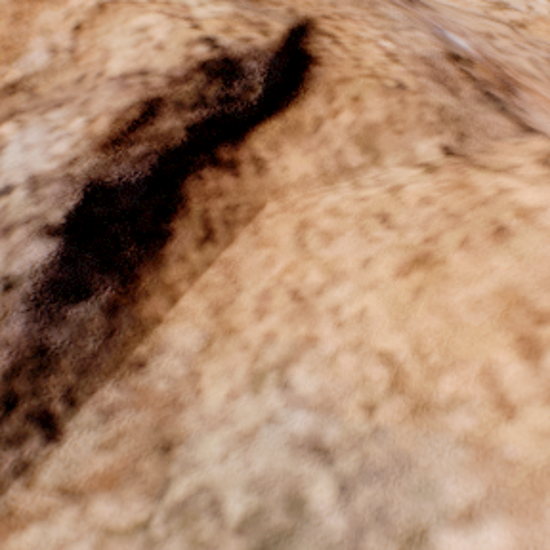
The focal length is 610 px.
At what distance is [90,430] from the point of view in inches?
148

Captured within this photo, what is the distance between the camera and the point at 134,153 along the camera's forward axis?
14.1ft

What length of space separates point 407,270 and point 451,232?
1.17 ft

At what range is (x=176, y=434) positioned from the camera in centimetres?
371

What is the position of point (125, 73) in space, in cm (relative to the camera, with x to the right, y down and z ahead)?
(-116, -159, 479)

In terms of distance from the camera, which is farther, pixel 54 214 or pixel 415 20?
pixel 415 20

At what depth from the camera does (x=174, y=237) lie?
4.16 m

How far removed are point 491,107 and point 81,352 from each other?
3.44 metres

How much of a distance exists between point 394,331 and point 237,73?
254cm

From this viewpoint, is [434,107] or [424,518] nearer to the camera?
[424,518]

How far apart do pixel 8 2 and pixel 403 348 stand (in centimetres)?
462

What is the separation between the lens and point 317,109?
4579 mm

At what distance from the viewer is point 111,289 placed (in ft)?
13.1

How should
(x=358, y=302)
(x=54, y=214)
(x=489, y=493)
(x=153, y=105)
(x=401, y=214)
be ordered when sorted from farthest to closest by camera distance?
(x=153, y=105)
(x=54, y=214)
(x=401, y=214)
(x=358, y=302)
(x=489, y=493)

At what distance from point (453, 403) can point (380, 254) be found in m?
1.02

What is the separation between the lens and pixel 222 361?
381 cm

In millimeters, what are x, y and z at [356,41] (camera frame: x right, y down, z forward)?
(714, -2074, 5125)

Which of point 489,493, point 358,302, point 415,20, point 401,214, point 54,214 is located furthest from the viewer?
point 415,20

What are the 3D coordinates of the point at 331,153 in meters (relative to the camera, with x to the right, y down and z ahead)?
(0.42, -0.91, 4.46)

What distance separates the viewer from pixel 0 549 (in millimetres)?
3537

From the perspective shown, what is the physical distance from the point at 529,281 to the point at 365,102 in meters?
2.14

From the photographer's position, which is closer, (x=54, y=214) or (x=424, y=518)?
(x=424, y=518)

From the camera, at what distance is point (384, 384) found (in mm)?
3168
